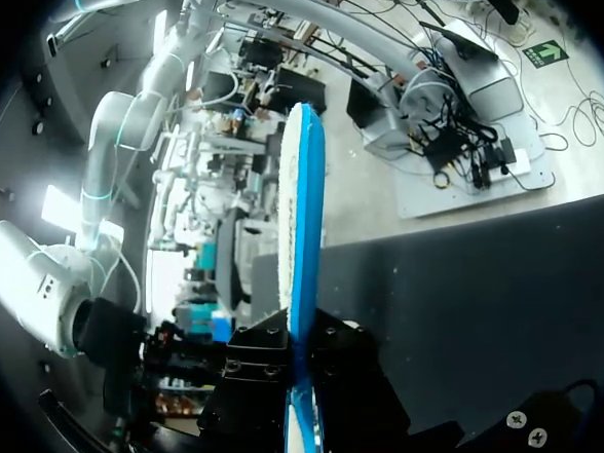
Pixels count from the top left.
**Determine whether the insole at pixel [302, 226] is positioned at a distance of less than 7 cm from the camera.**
nope

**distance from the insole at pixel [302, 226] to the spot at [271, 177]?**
246 cm

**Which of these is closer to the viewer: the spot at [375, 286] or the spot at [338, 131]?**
the spot at [375, 286]

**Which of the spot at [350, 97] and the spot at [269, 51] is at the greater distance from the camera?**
the spot at [269, 51]

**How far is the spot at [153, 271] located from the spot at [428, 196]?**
616 cm

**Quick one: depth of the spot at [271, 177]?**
245 cm

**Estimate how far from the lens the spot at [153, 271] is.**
477 cm

